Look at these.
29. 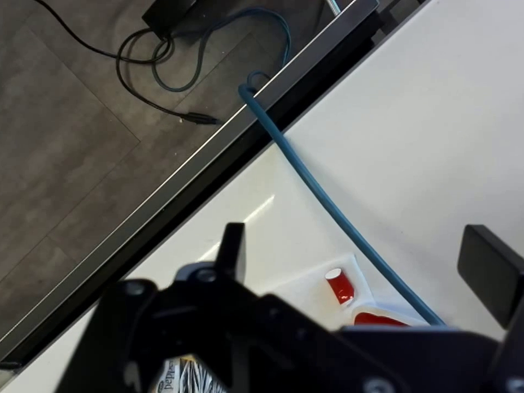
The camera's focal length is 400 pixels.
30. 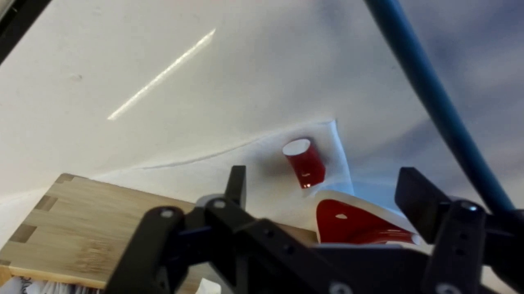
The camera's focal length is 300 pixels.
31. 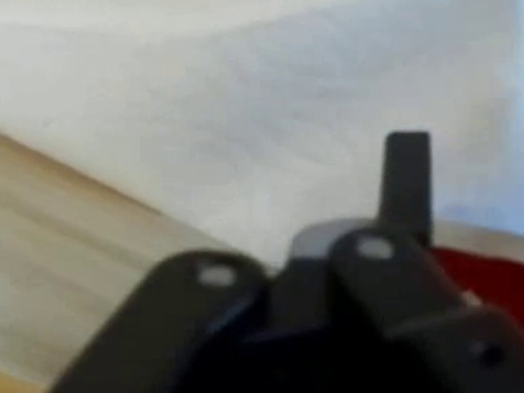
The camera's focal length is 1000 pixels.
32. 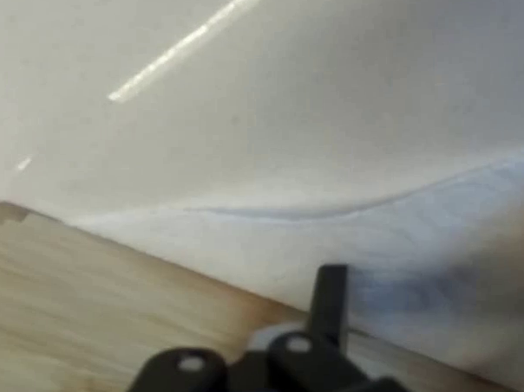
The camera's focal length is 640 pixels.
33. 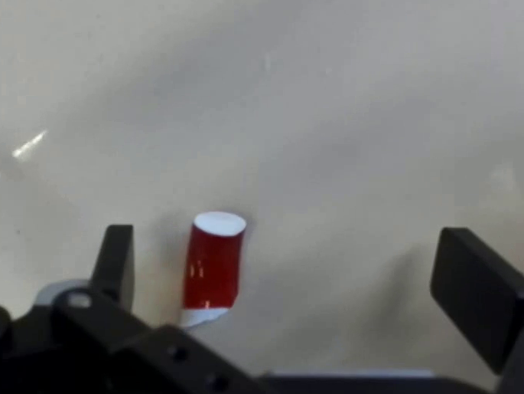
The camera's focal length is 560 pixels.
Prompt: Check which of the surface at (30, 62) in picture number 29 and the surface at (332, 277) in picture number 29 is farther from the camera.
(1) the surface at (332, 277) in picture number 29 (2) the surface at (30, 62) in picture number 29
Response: 2

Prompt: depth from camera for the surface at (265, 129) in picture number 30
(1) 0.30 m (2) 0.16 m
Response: 2

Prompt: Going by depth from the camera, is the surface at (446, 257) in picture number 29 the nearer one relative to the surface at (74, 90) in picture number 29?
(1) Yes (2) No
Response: 1

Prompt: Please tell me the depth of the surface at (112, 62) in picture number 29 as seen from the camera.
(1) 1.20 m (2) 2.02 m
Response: 1

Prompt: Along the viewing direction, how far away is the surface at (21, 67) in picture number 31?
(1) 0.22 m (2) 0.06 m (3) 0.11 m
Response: 1

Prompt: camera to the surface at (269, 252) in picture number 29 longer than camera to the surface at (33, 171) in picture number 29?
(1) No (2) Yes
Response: 1

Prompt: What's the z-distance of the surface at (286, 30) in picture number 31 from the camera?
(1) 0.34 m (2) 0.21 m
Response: 2

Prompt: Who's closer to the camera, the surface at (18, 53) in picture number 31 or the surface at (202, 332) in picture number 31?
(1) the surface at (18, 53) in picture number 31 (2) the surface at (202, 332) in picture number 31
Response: 2

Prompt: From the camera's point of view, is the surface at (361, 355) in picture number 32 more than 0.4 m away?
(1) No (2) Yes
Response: 1

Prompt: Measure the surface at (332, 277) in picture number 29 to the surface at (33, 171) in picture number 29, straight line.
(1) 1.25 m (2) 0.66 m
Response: 1

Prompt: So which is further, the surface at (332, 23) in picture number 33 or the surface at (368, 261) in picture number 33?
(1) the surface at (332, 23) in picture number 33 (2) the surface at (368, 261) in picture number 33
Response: 2

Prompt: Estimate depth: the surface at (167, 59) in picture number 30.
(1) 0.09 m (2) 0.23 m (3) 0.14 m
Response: 3

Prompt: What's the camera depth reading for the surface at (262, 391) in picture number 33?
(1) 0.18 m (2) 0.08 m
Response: 2

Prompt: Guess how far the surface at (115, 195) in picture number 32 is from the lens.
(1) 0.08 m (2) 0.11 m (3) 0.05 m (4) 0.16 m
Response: 4

